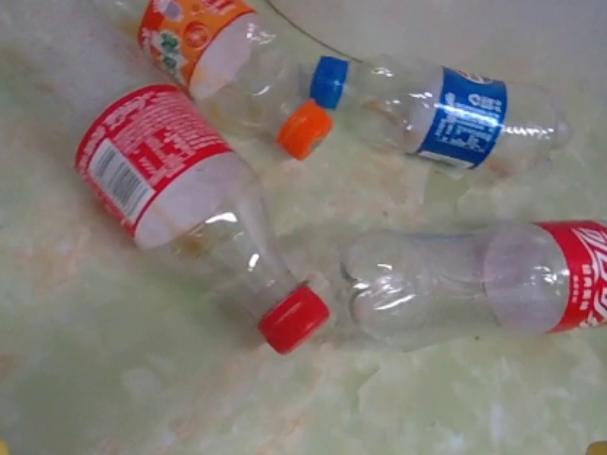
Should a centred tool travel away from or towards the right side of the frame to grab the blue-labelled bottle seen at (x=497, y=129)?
Towards
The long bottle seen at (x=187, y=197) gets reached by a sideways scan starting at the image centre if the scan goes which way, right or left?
Left
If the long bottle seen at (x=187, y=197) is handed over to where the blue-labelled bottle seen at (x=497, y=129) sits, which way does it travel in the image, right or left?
Right
